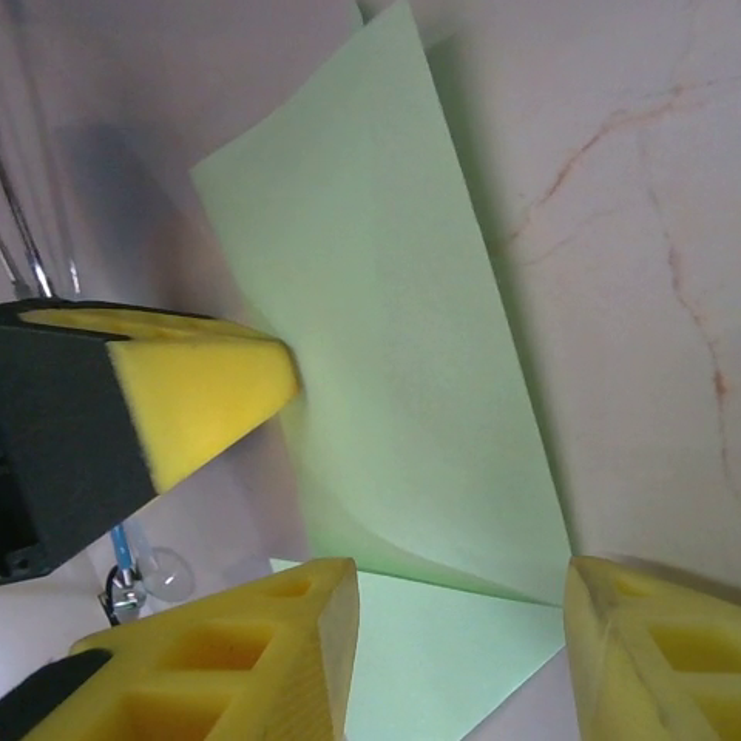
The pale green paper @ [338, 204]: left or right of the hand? left
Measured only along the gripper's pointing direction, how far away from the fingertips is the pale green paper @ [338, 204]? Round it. 5 cm
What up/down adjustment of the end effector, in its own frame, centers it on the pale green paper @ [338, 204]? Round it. up: 5 cm
